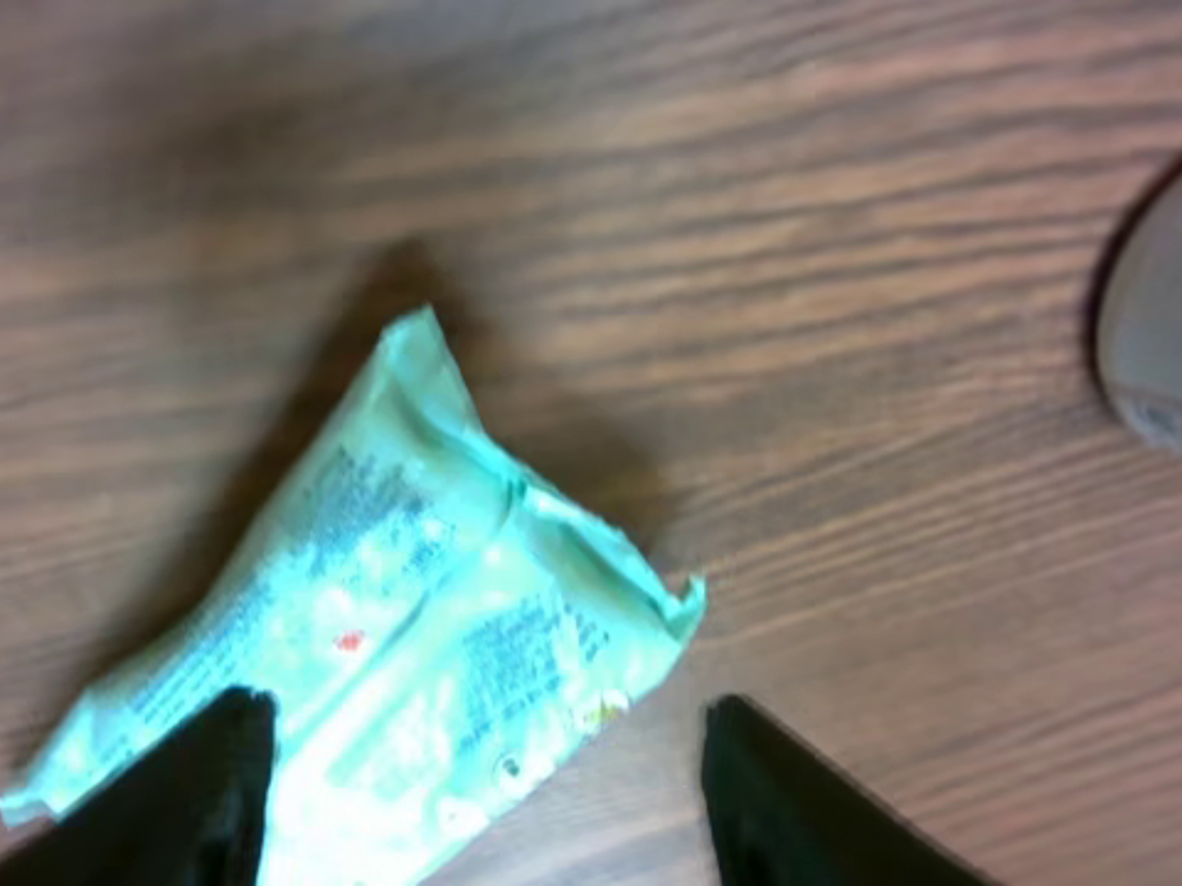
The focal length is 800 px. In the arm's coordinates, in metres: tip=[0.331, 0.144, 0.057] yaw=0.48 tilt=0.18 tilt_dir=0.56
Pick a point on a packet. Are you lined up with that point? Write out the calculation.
Packet: at (446, 616)
Going straight down, the gripper lands at: (453, 565)
Error right in the picture ≈ -0.001 m
Error up in the picture ≈ -0.011 m
Picture right, in the arm's axes = (cos(yaw), sin(yaw)) = (cos(0.48), sin(0.48)) = (0.887, 0.462)
Picture up, in the arm's axes = (-sin(yaw), cos(yaw)) = (-0.462, 0.887)
Move = error right × picture right + error up × picture up = -0.001 × (0.887, 0.462) + (-0.011) × (-0.462, 0.887) = (0.004, -0.010) m
New position = tip + move = (0.331, 0.144) + (0.004, -0.010) = (0.335, 0.134) m
Length of the move = √(0.004² + (-0.010)²) = 0.011 m
Lined up (within 0.02 m)? 0.011 < 0.02, so yes
